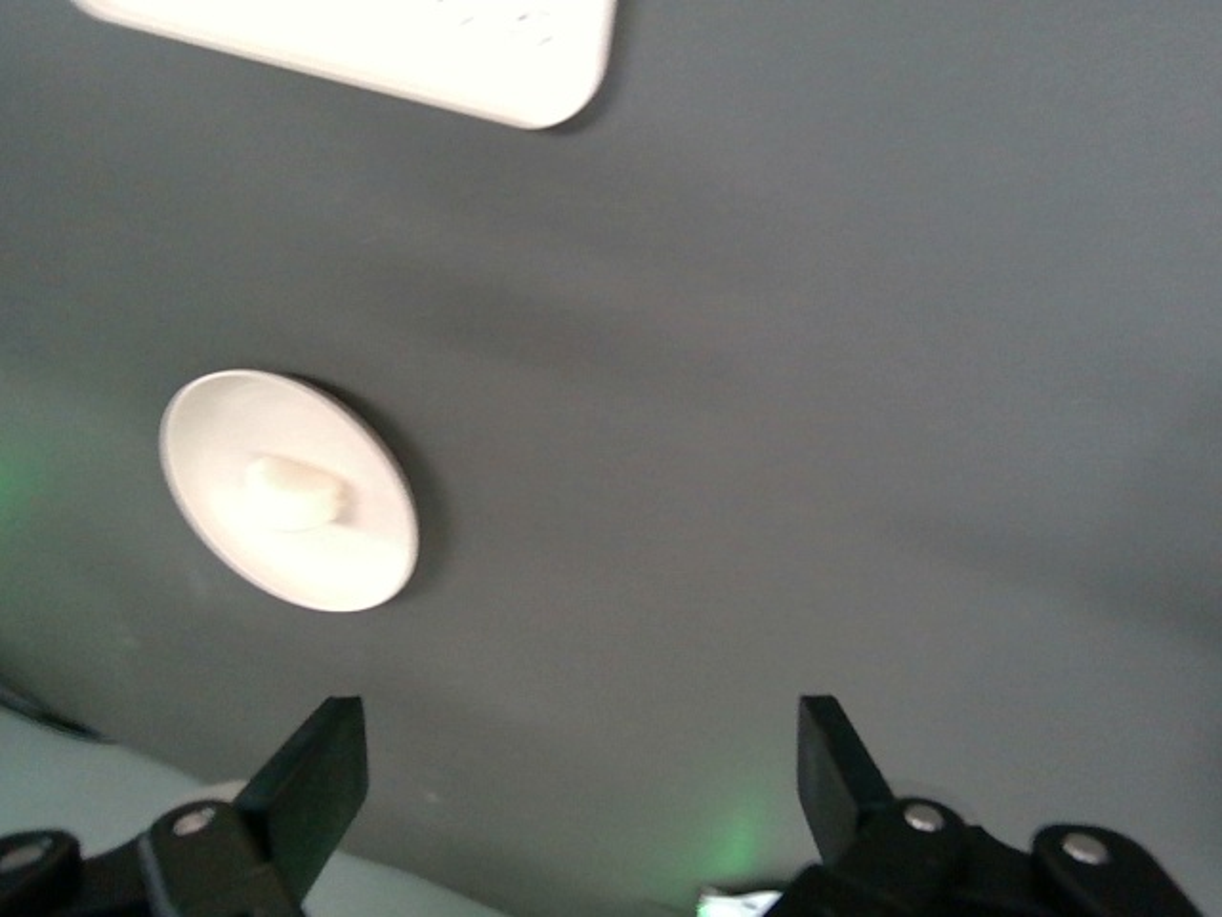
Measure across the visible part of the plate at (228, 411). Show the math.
Real span ≈ 20.1 cm
Opposite edges: (177, 396), (404, 585)
Apparent span = sqrt((404 - 177)^2 + (585 - 396)^2) = 295 px
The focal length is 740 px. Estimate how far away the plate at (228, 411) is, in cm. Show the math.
Depth = focal length * real span / apparent span = 740 * 20.1 / 295 = 50.4 cm
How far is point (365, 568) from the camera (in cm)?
55.3
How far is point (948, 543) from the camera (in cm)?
42.1
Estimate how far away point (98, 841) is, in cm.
77.5
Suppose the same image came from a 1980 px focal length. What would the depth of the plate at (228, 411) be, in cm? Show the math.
Depth = focal length * real span / apparent span = 1980 * 20.1 / 295 = 134.9 cm
